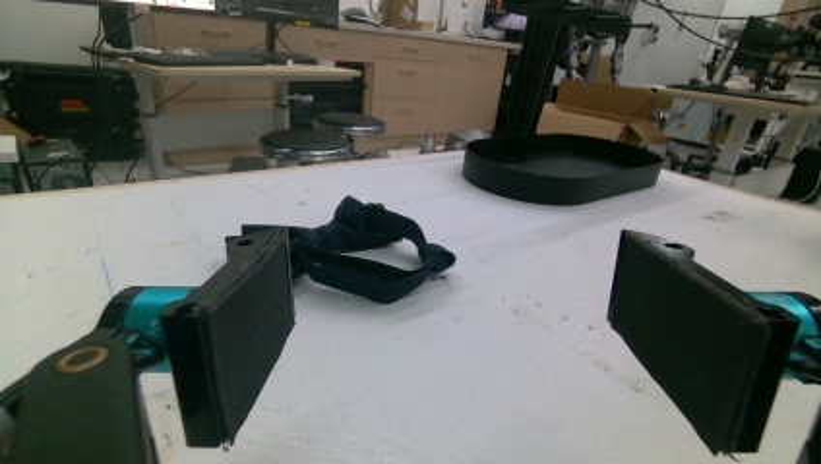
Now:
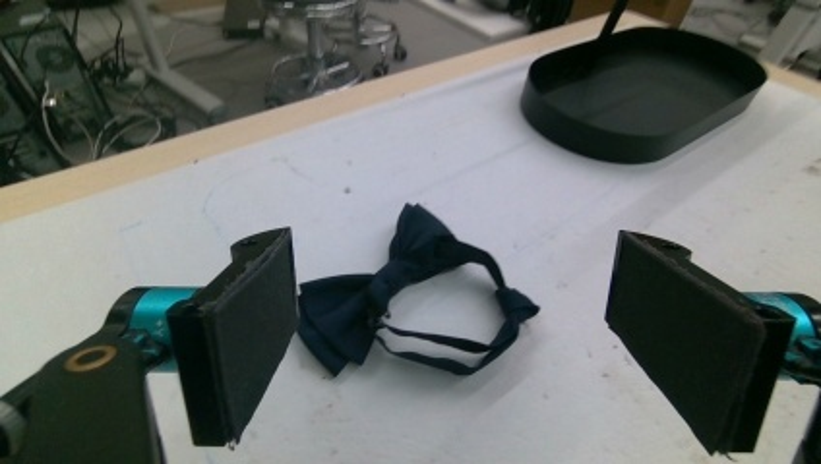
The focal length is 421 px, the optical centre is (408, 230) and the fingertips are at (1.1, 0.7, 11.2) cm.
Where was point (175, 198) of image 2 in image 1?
[149, 198]
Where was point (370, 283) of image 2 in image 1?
[306, 233]
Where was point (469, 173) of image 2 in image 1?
[411, 201]
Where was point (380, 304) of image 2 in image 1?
[311, 244]
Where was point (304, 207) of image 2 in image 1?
[263, 209]
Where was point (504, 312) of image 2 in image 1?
[423, 260]
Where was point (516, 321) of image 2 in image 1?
[432, 264]
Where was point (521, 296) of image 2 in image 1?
[439, 247]
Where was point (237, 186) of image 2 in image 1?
[207, 196]
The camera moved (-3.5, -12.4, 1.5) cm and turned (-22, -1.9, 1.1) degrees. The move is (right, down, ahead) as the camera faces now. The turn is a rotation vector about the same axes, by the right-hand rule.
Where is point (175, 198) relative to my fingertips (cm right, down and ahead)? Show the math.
Same point in image 1: (149, 198)
Lens distortion: small
Without the rotation = (149, 198) rotated by (22, 1.9, -1.1) degrees = (139, 30)
Parallax in y = 30 - 198 = -168 px
Pixels from centre = 30 - 230 = -200 px
Depth = (focal length * move down - pixels from centre * move ahead) / parallax = (421 * (-12.4) - (-200) * 1.5) / (-168) = (-5220.4 - (-300)) / (-168) = -4920.4 / (-168) = 29.3 cm
Right of the camera ~ -16.4 cm
Down from the camera ~ -2.3 cm
Offset = (right, down, depth) - fingertips = (-16.4, -2.3, 29.3) - (1.1, 0.7, 11.2) = (-17.5, -3.0, 18.1) cm
Between the fingers? no
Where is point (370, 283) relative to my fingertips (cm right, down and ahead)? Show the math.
Same point in image 1: (306, 233)
Lens distortion: small
Without the rotation = (306, 233) rotated by (22, 1.9, -1.1) degrees = (312, 66)
Parallax in y = 66 - 283 = -217 px
Pixels from centre = 66 - 230 = -164 px
Depth = (focal length * move down - pixels from centre * move ahead) / parallax = (421 * (-12.4) - (-164) * 1.5) / (-217) = (-5220.4 - (-246)) / (-217) = -4974.4 / (-217) = 22.9 cm
Right of the camera = (x - centre x) * depth / focal length = (370 - 408) * 22.9 / 421 = -2.1 cm
Down from the camera = (y - centre y) * depth / focal length = (283 - 230) * 22.9 / 421 = 2.9 cm
Offset = (right, down, depth) - fingertips = (-2.1, 2.9, 22.9) - (1.1, 0.7, 11.2) = (-3.2, 2.2, 11.7) cm
Between the fingers? no
